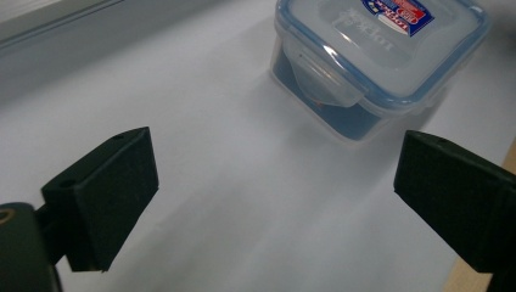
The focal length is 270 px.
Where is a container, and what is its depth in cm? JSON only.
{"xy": [376, 60], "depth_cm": 12.9}
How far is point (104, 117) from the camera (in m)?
0.147
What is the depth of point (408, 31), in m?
0.142
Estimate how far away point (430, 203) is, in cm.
7.8
